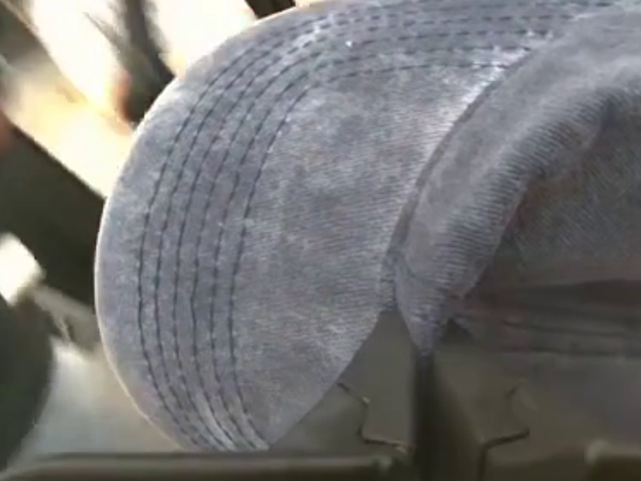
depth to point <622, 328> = 11.7 cm.
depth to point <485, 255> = 10.2 cm.
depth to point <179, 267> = 13.1 cm.
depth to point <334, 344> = 12.1 cm.
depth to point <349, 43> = 12.8 cm.
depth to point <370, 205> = 12.0 cm.
